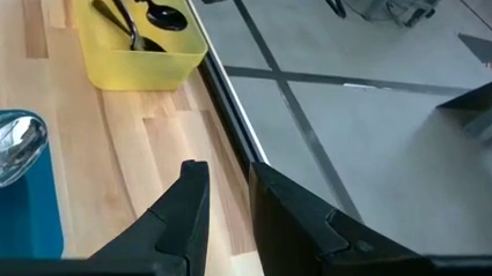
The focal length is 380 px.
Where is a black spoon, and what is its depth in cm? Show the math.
Position in the image: (166, 16)
Edge pixels: (147, 10), (186, 25)
Apparent size = sqrt((186 - 147)^2 + (25 - 10)^2) = 42 px
Physical size: about 5.2 cm
Distance = focal length * physical size / apparent size = 380 * 5.2 / 42 = 47.0 cm
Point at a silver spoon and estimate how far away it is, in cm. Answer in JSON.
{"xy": [1, 144], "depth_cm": 25.8}
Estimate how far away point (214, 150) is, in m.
0.420
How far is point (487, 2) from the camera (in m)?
4.589
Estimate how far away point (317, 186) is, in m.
1.650
